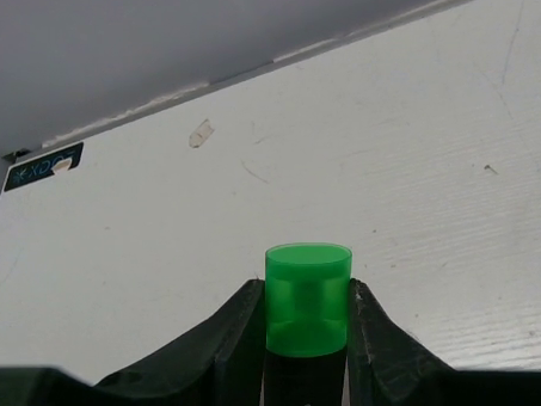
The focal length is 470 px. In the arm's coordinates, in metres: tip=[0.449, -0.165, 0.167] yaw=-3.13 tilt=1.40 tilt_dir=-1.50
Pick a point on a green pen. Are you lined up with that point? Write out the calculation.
Green pen: pixel (307, 274)
Going straight down, the gripper lands at: (307, 292)
Offset right in the image ≈ 0.007 m
Offset up in the image ≈ -0.003 m
Image right, in the arm's axes = (cos(yaw), sin(yaw)) = (cos(-3.13), sin(-3.13)) = (-1.000, -0.012)
Image up, in the arm's axes = (-sin(yaw), cos(yaw)) = (0.012, -1.000)
Move = offset right × image right + offset up × image up = 0.007 × (-1.000, -0.012) + (-0.003) × (0.012, -1.000) = (-0.007, 0.003) m
Target = tip + move = (0.449, -0.165) + (-0.007, 0.003) = (0.442, -0.162) m
Distance to move = √((-0.007)² + 0.003²) = 0.008 m
Lined up (within 0.02 m)? 0.008 < 0.02, so yes
